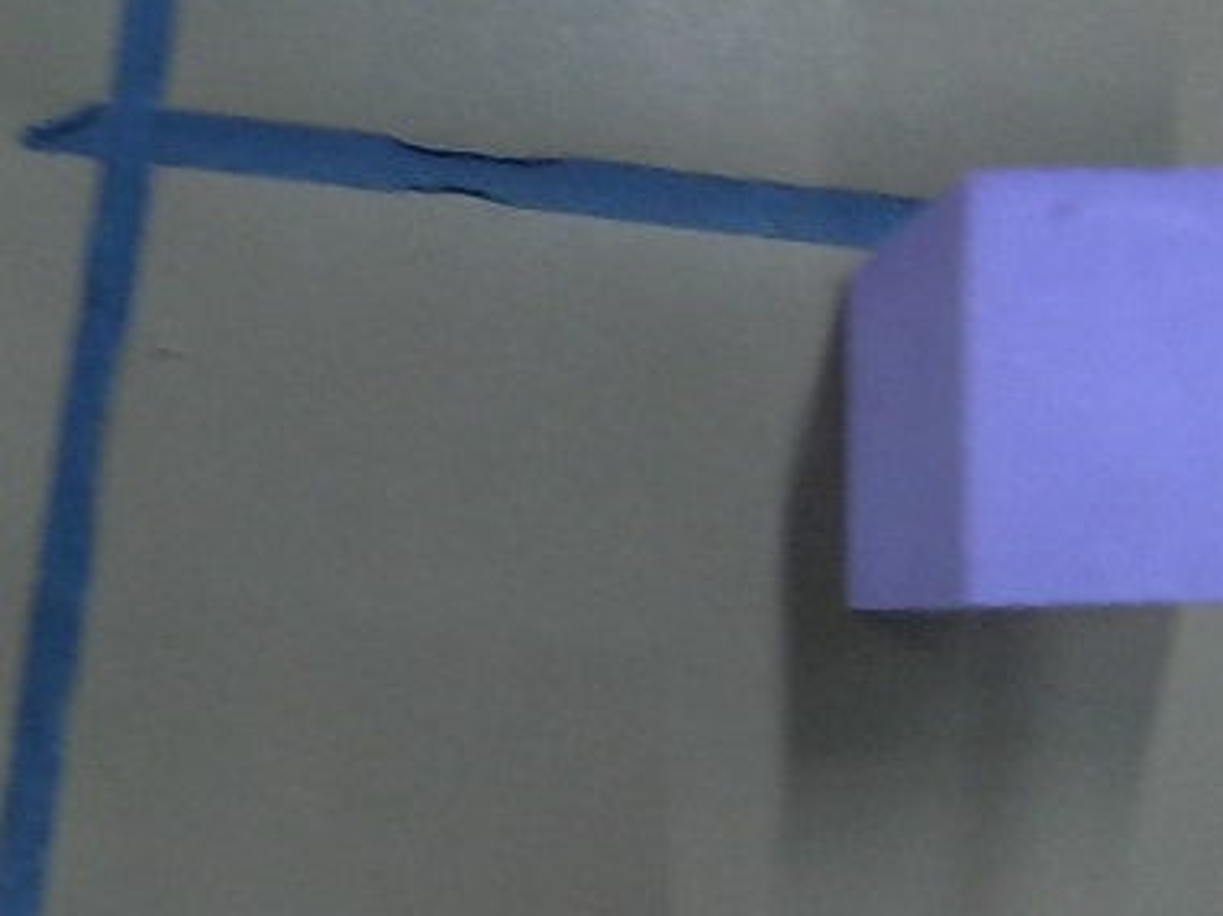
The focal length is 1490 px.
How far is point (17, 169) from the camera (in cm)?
25.3
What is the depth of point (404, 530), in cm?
25.7
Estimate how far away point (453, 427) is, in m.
0.257
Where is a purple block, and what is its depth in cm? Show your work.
Location: (1127, 375)
Opposite edges: (1126, 172), (1126, 601)
Apparent span = 601 - 172 = 429 px
Physical span ≈ 5.8 cm
Depth = focal length · physical span / apparent span = 1490 · 5.8 / 429 = 20.1 cm
